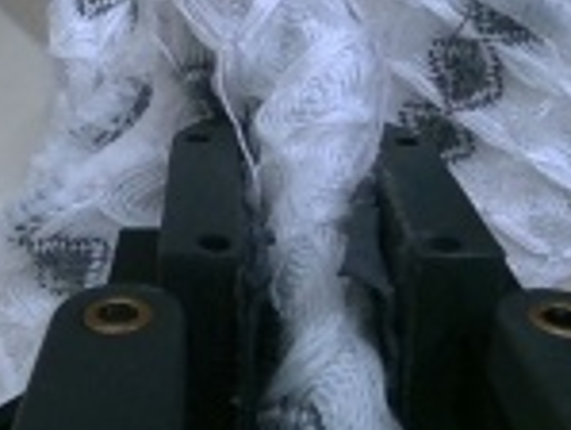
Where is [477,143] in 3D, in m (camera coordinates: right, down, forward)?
(0.025, -0.009, 0.110)

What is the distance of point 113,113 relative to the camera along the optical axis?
0.104 m

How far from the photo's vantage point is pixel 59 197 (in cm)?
10.8

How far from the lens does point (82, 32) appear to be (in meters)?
0.101

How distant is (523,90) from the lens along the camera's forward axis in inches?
4.26

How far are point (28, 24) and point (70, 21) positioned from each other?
88 millimetres

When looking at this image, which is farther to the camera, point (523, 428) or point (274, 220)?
point (274, 220)

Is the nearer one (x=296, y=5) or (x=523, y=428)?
(x=523, y=428)

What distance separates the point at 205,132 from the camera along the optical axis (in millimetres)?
98

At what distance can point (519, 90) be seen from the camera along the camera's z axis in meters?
0.108

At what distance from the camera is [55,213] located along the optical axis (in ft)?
0.355

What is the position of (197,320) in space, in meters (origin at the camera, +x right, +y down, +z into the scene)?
(-0.008, 0.010, 0.078)

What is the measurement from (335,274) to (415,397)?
1.5 cm

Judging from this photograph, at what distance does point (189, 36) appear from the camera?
0.317 feet

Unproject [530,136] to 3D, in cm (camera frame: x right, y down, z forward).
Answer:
(3.2, -1.0, 11.1)

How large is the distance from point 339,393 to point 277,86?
0.034 metres

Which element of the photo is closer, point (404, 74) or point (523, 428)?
point (523, 428)

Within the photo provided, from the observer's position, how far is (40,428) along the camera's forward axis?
0.059 m

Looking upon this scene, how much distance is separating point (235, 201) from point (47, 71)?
11.1 cm
